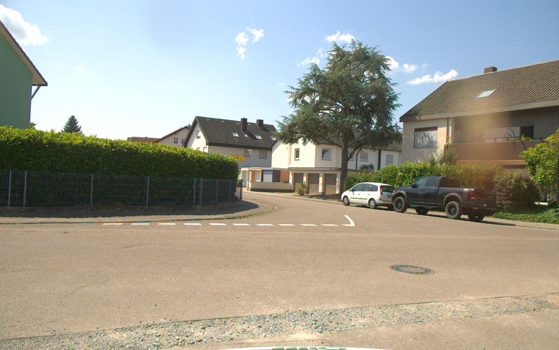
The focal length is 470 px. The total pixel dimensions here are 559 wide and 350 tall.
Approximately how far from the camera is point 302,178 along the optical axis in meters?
52.0

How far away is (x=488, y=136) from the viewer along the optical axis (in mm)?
34326

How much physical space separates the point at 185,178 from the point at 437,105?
26.0 m

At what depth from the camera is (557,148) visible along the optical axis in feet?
79.7

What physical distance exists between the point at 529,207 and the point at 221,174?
17.2 metres

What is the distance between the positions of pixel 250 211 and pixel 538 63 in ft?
88.4

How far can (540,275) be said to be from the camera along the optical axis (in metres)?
8.19

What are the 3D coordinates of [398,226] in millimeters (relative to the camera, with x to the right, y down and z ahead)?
(3822, 1725, 15746)

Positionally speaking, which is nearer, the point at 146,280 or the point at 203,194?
the point at 146,280

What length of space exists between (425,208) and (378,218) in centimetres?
920

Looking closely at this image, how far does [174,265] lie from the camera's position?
728 centimetres

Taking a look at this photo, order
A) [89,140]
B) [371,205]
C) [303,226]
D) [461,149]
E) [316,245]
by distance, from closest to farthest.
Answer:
[316,245]
[303,226]
[89,140]
[371,205]
[461,149]

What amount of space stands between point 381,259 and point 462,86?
114 feet

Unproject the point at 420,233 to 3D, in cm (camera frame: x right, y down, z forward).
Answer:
(407, 173, 1399)

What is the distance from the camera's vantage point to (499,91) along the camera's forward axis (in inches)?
1356

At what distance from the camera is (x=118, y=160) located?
55.7ft

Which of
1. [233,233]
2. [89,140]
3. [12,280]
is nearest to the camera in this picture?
[12,280]

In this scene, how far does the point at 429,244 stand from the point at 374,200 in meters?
18.6

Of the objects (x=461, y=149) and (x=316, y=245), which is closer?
(x=316, y=245)

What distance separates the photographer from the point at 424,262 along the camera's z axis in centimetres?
883

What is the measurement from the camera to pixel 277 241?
10.3m

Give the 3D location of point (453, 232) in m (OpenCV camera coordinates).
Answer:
(5.26, 1.80, 14.62)

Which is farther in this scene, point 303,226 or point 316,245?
point 303,226
